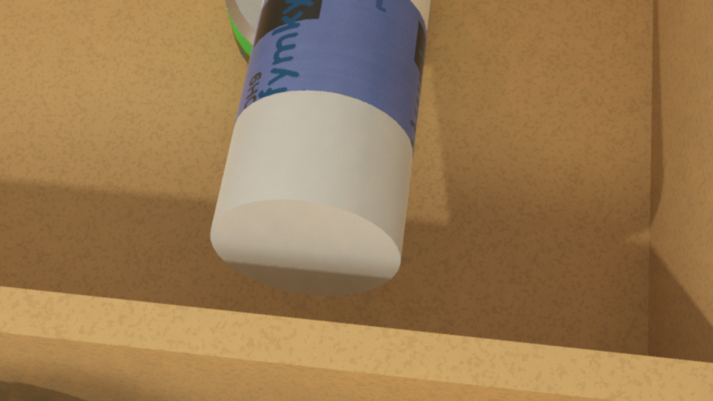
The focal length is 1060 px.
Subtracting the depth of the spot at pixel x=112, y=315 from that of the spot at pixel x=524, y=175 gives 140 mm.
Along the camera's viewing axis, the spot at pixel x=469, y=37 is 460 mm out.
Along the camera's viewing axis, the spot at pixel x=230, y=118 is 448 mm out.
The spot at pixel x=287, y=310 sits 415 mm from the camera.
Judging by eye, the spot at pixel x=526, y=213 is 427 mm from the camera.
